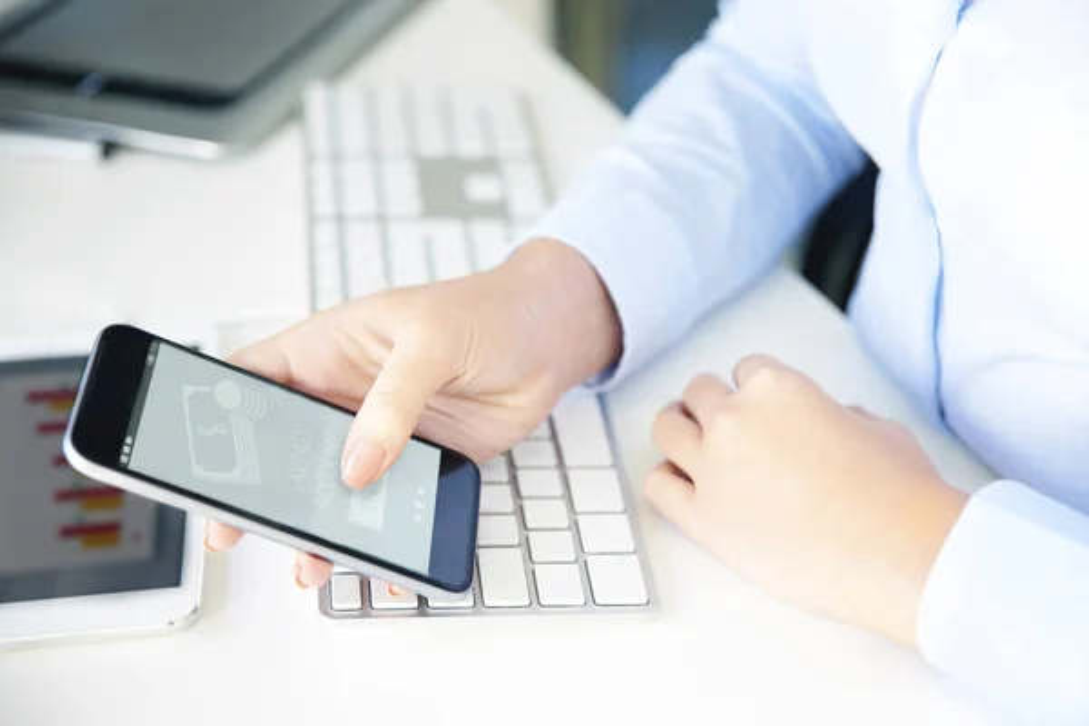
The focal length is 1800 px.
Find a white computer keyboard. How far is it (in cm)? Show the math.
Pixel: (454, 227)
Endpoints: (385, 89), (563, 612)
Span in the image = √((563 - 385)² + (612 - 89)²) = 552 px
Real span ≈ 24.5 cm
Distance = focal length · real span / span in the image = 1800 · 24.5 / 552 = 79.9 cm
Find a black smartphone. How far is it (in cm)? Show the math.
Pixel: (267, 463)
Endpoints: (82, 387), (474, 550)
Span in the image = √((474 - 82)² + (550 - 387)²) = 425 px
Real span ≈ 14.9 cm
Distance = focal length · real span / span in the image = 1800 · 14.9 / 425 = 63.1 cm
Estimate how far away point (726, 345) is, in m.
0.781
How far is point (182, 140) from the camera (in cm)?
84.8
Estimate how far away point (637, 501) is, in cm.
70.6
